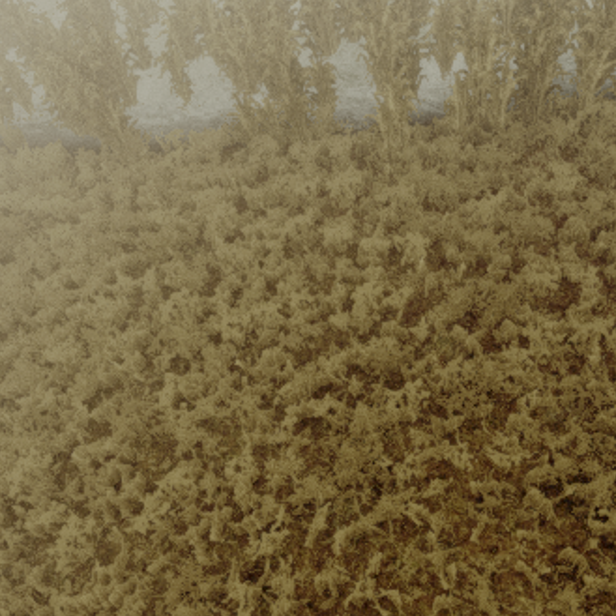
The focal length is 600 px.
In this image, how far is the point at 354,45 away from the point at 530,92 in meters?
4.88

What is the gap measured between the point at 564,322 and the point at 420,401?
6.95ft

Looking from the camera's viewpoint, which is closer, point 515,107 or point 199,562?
point 199,562

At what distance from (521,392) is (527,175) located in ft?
12.7

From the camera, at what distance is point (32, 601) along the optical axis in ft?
23.6

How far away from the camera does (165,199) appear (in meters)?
11.1

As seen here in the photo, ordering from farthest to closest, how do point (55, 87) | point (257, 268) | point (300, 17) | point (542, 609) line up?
point (300, 17) > point (55, 87) > point (257, 268) > point (542, 609)

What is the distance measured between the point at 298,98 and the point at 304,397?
17.0ft

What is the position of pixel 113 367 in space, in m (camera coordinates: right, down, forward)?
(-2.75, 0.83, 8.60)

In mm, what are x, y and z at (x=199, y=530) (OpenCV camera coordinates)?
(-1276, 2614, 7252)

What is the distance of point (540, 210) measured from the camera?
9.17 meters

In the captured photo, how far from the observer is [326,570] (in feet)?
21.9

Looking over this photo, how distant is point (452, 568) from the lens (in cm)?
641

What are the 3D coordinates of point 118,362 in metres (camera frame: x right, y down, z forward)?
(-2.84, 0.80, 9.14)

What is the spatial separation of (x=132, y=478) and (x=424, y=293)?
187 inches

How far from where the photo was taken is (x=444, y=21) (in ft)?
35.8

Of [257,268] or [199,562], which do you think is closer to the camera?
[199,562]

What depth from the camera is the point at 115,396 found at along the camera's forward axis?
337 inches

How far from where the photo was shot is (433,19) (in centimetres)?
1075

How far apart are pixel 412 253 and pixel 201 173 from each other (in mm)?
3962

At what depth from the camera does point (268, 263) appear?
9.18m

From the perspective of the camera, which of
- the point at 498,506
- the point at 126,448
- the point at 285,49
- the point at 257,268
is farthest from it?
the point at 285,49
